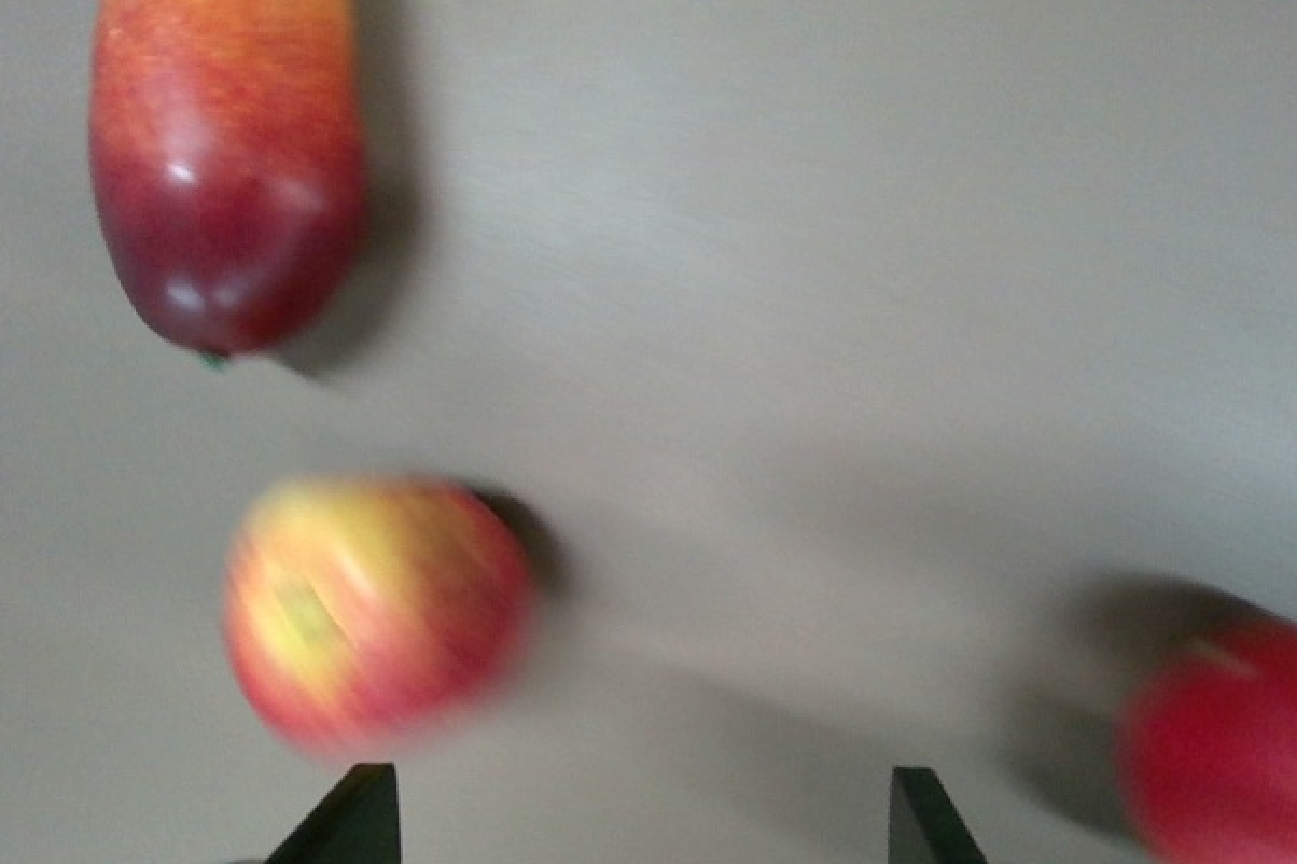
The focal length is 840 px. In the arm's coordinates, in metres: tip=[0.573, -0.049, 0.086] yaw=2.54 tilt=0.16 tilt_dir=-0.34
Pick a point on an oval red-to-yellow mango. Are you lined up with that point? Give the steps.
Oval red-to-yellow mango: at (227, 151)
Going straight down, the gripper lands at: (706, 667)
Error right in the image ≈ -0.100 m
Error up in the image ≈ 0.138 m
Image right, in the arm's axes = (cos(yaw), sin(yaw)) = (cos(2.54), sin(2.54)) = (-0.824, 0.566)
Image up, in the arm's axes = (-sin(yaw), cos(yaw)) = (-0.566, -0.824)
Move = error right · image right + error up · image up = -0.100 · (-0.824, 0.566) + 0.138 · (-0.566, -0.824) = (0.004, -0.170) m
Target = tip + move = (0.573, -0.049) + (0.004, -0.170) = (0.577, -0.219) m
Length of the move = √(0.004² + (-0.170)²) = 0.170 m
Lined up (within 0.02 m)? 0.170 ≥ 0.02, so no
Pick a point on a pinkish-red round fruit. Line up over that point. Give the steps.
Pinkish-red round fruit: at (1272, 798)
Going straight down, the gripper lands at: (706, 667)
Error right in the image ≈ 0.130 m
Error up in the image ≈ -0.006 m
Image right, in the arm's axes = (cos(yaw), sin(yaw)) = (cos(2.54), sin(2.54)) = (-0.824, 0.566)
Image up, in the arm's axes = (-sin(yaw), cos(yaw)) = (-0.566, -0.824)
Move = error right · image right + error up · image up = 0.130 · (-0.824, 0.566) + (-0.006) · (-0.566, -0.824) = (-0.104, 0.079) m
Target = tip + move = (0.573, -0.049) + (-0.104, 0.079) = (0.469, 0.030) m
Length of the move = √((-0.104)² + 0.079²) = 0.131 m
Lined up already (within 0.02 m)? 0.131 ≥ 0.02, so no
